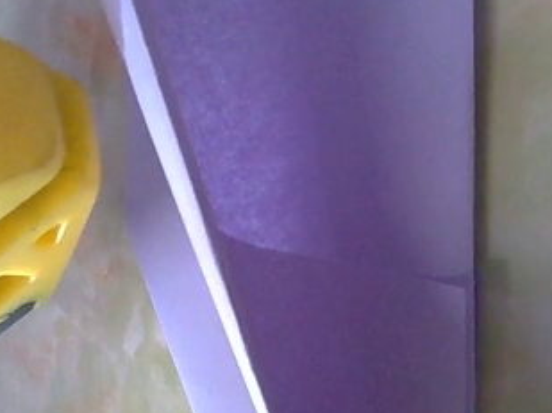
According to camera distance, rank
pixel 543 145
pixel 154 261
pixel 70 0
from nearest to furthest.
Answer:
1. pixel 543 145
2. pixel 154 261
3. pixel 70 0

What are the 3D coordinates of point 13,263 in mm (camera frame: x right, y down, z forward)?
(-35, 8, 92)

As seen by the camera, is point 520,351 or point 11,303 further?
point 11,303

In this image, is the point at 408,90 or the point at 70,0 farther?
the point at 70,0

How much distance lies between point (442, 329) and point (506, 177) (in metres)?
0.019

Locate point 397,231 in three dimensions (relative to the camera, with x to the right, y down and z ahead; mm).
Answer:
(15, 3, 85)

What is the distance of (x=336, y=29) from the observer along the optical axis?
8.8cm

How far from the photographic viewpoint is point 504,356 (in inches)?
3.02

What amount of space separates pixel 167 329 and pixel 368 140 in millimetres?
76

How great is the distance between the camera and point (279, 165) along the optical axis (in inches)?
3.59

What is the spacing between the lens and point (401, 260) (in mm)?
85

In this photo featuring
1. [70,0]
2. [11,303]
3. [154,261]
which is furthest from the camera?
[70,0]

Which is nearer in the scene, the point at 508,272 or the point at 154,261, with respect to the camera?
the point at 508,272

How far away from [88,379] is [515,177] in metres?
0.141

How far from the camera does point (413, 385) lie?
0.084 metres

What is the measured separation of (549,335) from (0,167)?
0.061m

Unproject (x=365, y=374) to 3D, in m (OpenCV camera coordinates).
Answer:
(0.011, 0.022, 0.088)

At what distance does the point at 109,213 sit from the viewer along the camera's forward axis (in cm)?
17.2

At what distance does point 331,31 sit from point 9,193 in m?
0.043

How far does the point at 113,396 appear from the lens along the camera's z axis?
0.170 metres

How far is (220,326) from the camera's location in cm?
12.8

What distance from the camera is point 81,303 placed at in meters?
0.189
